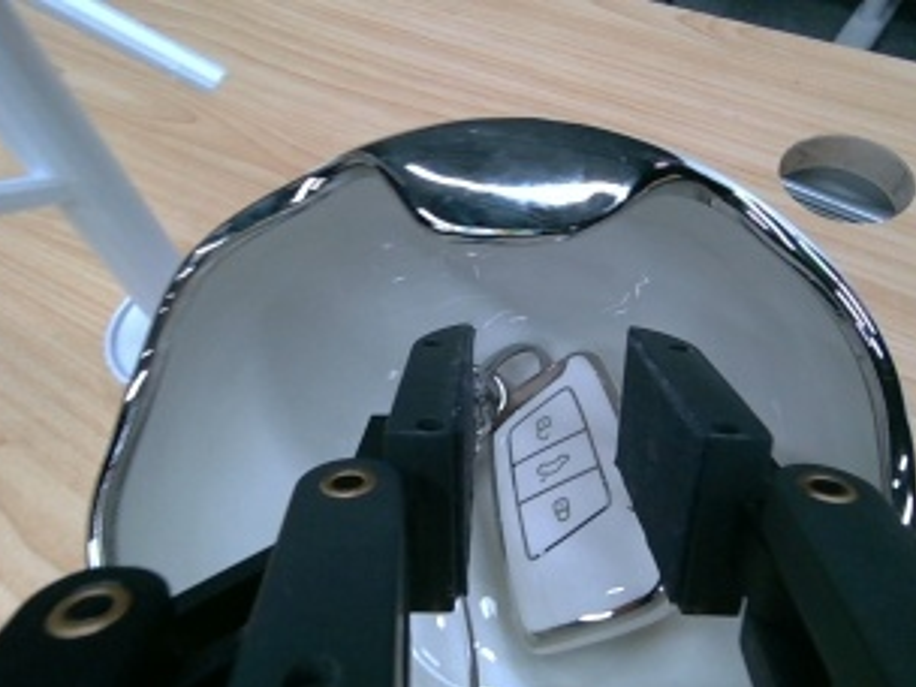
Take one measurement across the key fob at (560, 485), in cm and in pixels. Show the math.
Real size ≈ 6.2 cm
Opposite edges: (533, 381), (601, 638)
Size in the image = √((601 − 533)² + (638 − 381)²) = 266 px
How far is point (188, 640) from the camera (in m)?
0.064
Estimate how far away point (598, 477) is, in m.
0.147
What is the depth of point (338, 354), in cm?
16.1
